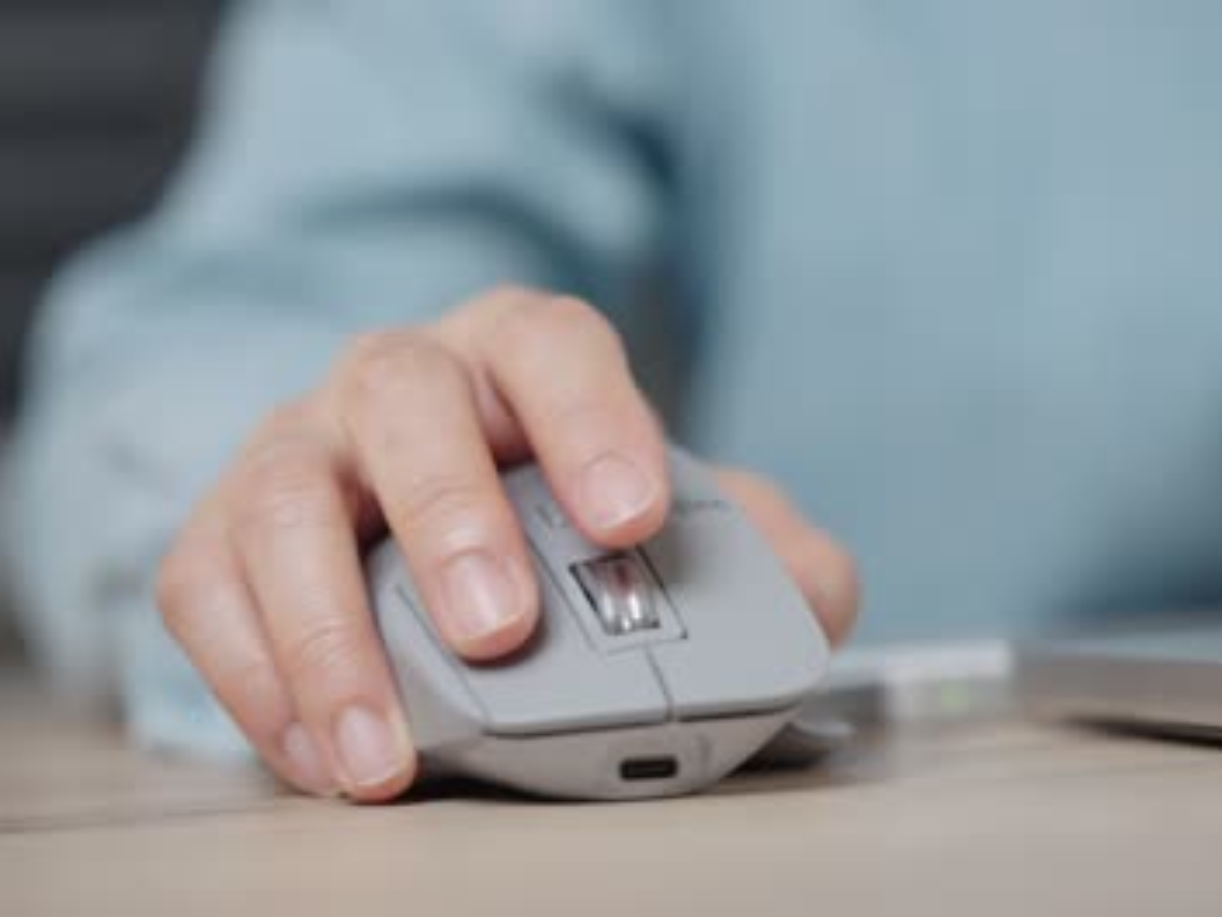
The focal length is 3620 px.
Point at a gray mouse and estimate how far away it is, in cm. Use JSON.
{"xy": [616, 654], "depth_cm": 62.5}
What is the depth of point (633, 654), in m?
0.625
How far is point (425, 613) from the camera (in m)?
0.638
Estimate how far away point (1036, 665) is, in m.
0.723
